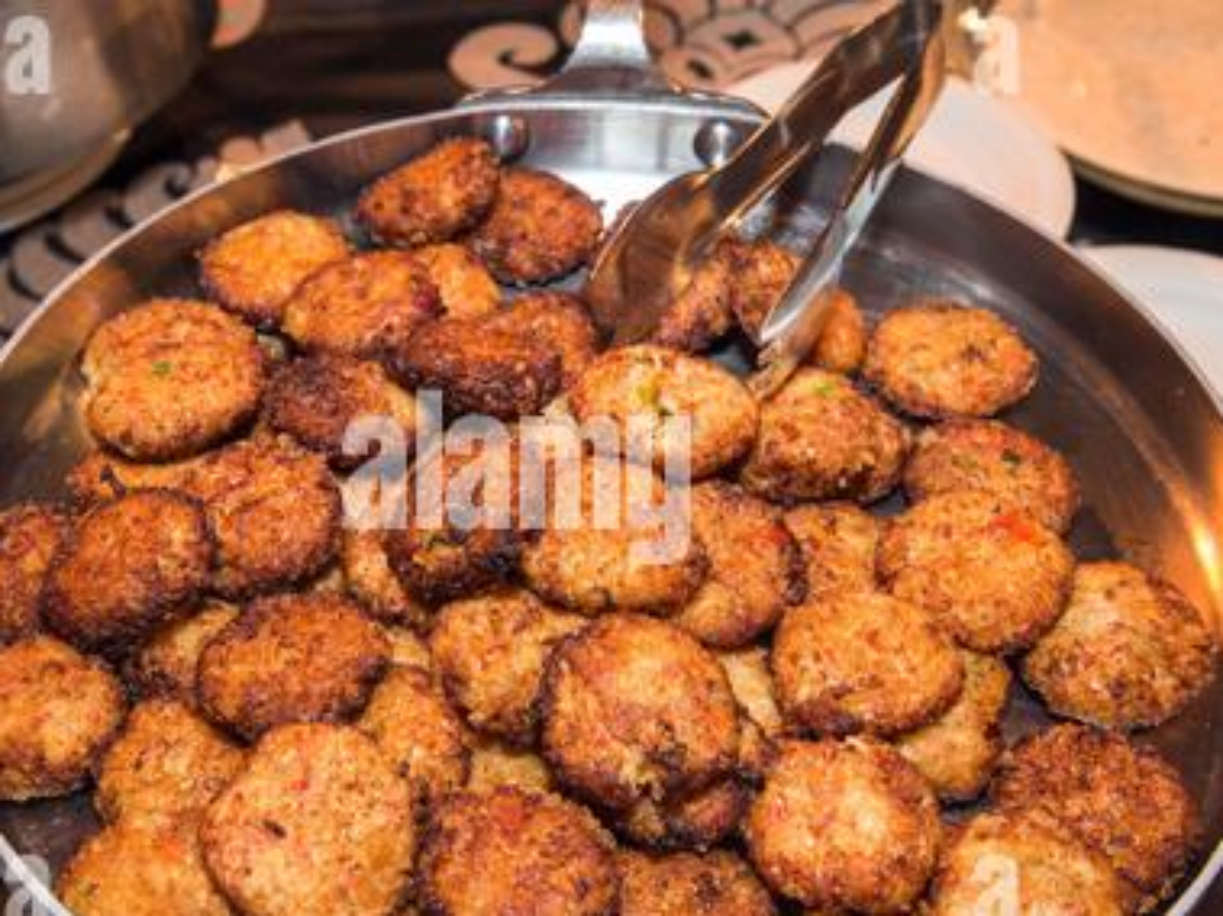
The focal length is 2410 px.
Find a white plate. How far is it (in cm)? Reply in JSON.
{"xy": [960, 146], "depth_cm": 82.5}
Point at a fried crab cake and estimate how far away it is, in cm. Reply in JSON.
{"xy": [314, 836], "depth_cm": 56.8}
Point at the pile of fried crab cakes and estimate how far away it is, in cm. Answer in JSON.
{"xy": [566, 643], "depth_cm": 59.4}
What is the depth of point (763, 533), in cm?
63.1
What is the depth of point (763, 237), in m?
0.72
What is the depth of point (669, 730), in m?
0.58
